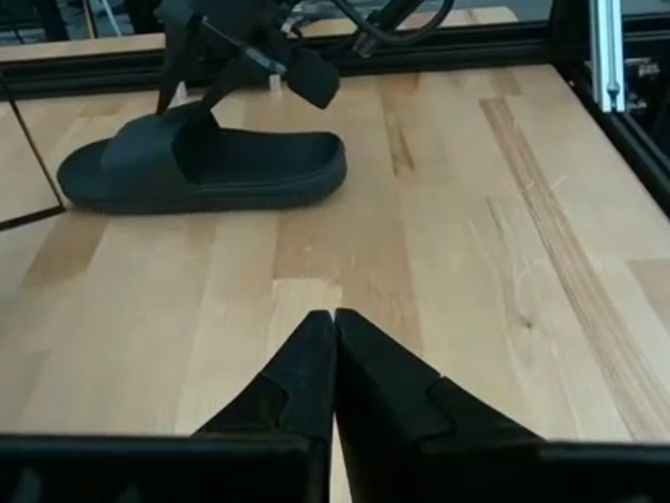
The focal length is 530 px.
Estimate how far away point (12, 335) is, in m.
0.351
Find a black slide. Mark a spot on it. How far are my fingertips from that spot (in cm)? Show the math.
Where the fingertips would meet: at (334, 337), depth ≈ 11.0 cm
Black slide: at (177, 166), depth ≈ 39.6 cm
Ahead = object depth - fingertip depth = 39.6 - 11.0 = 28.6 cm
Right of the fingertips ≈ -9.1 cm
Down from the fingertips ≈ -7.9 cm
Total distance = √(ahead² + right² + down²) = √(28.6² + (-9.1)² + (-7.9)²) = 31.0 cm
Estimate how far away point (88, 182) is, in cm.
42.1
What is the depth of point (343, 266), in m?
0.368
